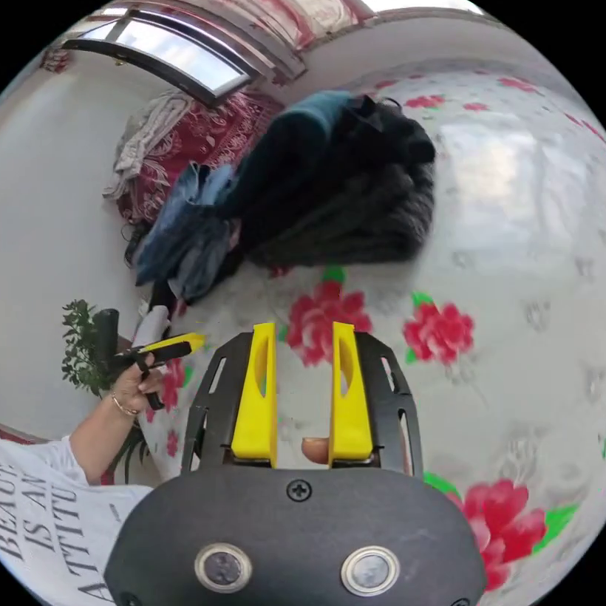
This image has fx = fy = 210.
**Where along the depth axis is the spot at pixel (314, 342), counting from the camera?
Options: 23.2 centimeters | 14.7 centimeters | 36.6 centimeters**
36.6 centimeters

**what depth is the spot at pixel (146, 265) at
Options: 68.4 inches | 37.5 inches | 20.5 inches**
20.5 inches

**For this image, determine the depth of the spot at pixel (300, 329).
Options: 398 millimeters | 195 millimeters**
398 millimeters

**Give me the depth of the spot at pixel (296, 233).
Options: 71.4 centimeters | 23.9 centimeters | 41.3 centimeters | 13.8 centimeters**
41.3 centimeters

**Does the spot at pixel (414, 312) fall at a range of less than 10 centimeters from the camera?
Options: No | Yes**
No

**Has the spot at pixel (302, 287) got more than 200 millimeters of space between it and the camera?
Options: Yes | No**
Yes

